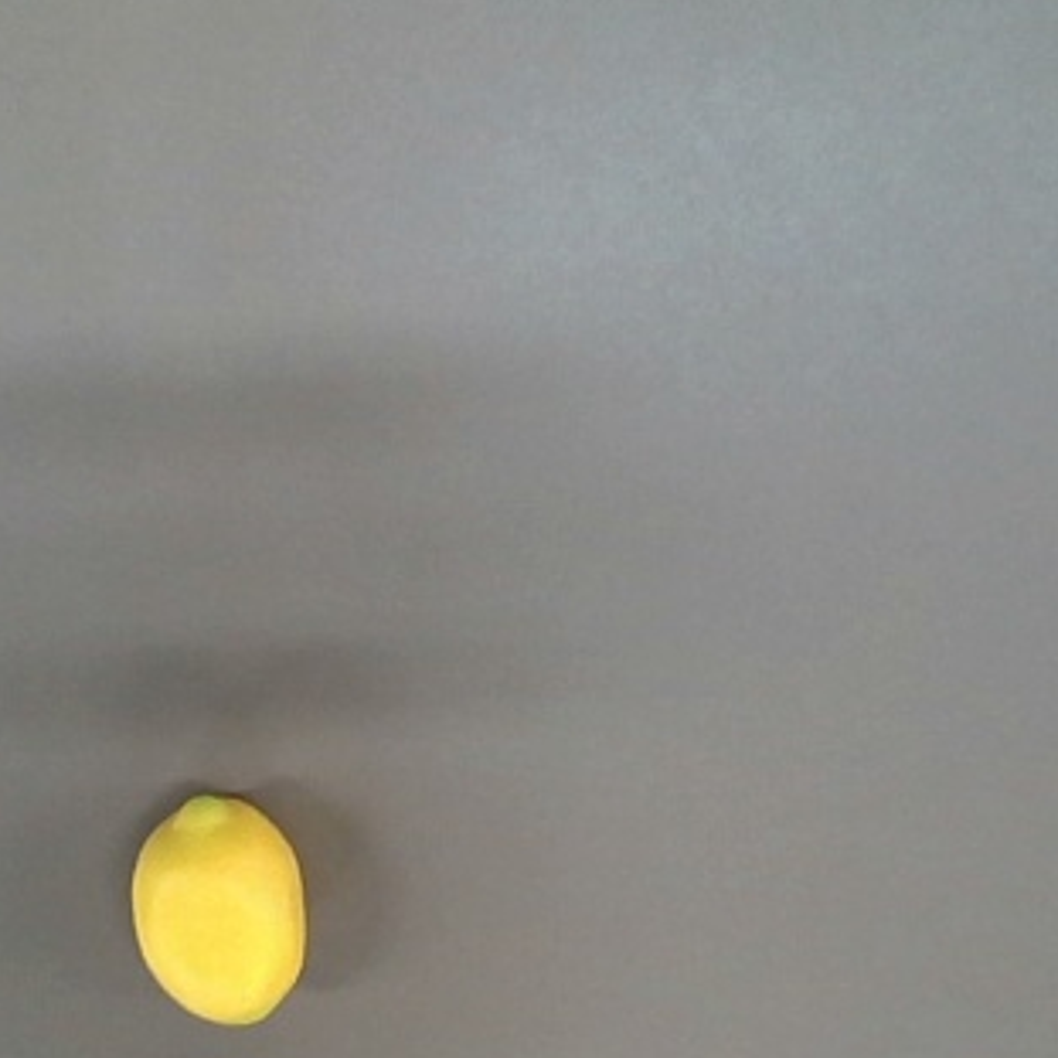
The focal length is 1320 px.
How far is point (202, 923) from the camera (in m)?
0.482
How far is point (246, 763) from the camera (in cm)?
52.2
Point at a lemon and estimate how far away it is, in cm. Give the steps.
Location: (219, 906)
Edge pixels: (221, 794), (221, 1025)
Span in the image = 1025 - 794 = 231 px
Actual span ≈ 8.7 cm
Distance = focal length · actual span / span in the image = 1320 · 8.7 / 231 = 49.7 cm
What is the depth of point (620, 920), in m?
0.535
